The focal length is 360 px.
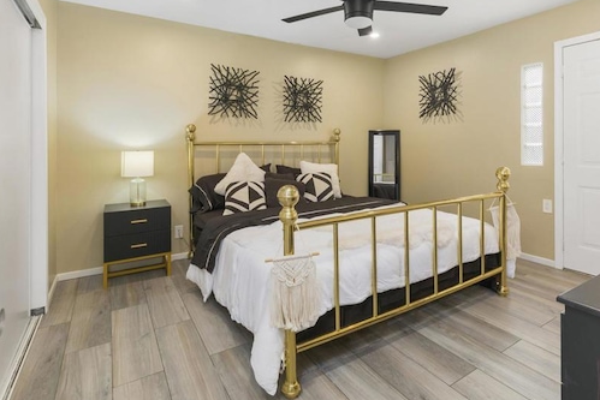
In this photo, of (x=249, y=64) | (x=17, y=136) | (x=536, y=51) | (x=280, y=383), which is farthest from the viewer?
(x=249, y=64)

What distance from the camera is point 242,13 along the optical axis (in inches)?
137

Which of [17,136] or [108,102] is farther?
[108,102]

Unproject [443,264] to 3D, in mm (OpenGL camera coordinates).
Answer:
(996, -450, -2384)

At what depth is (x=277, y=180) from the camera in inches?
143

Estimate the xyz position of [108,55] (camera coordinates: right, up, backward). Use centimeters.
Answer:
(-177, 135, -350)

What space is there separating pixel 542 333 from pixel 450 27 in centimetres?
312

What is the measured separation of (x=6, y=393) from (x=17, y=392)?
0.13 feet

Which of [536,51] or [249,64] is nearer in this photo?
[536,51]

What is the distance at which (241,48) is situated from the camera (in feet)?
13.3

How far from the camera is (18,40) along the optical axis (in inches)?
89.4

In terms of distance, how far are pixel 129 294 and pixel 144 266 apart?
66 cm

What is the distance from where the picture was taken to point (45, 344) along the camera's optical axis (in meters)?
2.33

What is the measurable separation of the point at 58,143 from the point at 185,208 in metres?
1.23

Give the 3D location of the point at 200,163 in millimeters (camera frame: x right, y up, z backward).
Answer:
(-1056, 388, -3944)

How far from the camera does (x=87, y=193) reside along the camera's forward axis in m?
3.51

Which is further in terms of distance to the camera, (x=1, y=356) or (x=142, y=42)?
(x=142, y=42)

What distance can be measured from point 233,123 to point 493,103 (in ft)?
9.41

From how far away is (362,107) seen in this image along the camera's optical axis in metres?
5.01

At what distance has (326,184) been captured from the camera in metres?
3.84

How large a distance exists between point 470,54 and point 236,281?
3585 millimetres

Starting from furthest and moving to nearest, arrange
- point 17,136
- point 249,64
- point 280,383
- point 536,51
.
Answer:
point 249,64 > point 536,51 > point 17,136 > point 280,383

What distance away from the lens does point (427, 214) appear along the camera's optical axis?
9.51ft
